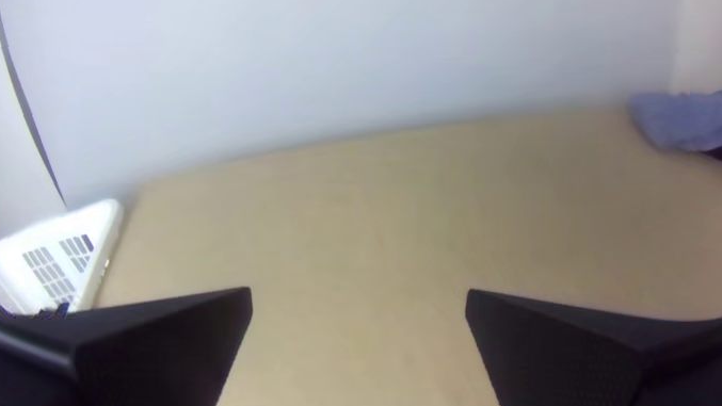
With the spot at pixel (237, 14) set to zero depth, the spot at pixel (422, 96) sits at 0.14 m.
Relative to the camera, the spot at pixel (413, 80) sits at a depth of 0.72 m.
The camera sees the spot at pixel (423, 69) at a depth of 0.70 m.
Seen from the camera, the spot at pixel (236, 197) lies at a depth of 0.48 m.
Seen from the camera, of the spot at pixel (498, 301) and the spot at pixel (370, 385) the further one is the spot at pixel (370, 385).
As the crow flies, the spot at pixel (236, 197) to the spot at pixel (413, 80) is 0.44 m.
